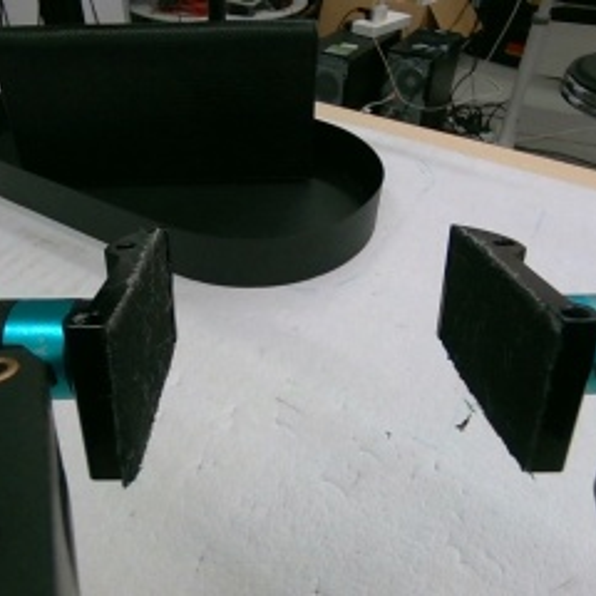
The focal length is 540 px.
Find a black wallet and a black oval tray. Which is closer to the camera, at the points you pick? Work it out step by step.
Black wallet: pixel (157, 103), depth ≈ 32.2 cm
Black oval tray: pixel (264, 247), depth ≈ 25.9 cm
Depths: 25.9 < 32.2
Closer: black oval tray
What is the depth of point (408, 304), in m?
0.269
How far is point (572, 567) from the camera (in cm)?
17.1
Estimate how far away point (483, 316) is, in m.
0.097
